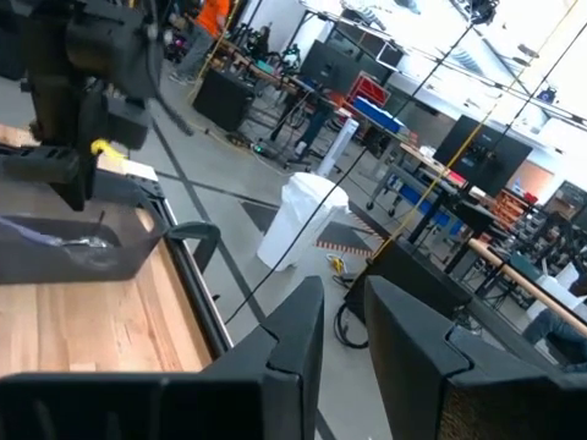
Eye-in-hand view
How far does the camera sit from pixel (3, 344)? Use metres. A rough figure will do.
It's roughly 0.37 m from the lens.
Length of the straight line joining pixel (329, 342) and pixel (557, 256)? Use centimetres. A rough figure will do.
Close to 185 cm.
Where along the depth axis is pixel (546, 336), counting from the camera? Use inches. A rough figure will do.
93 in.
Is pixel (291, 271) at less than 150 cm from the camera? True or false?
false
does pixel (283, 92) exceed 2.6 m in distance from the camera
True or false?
true
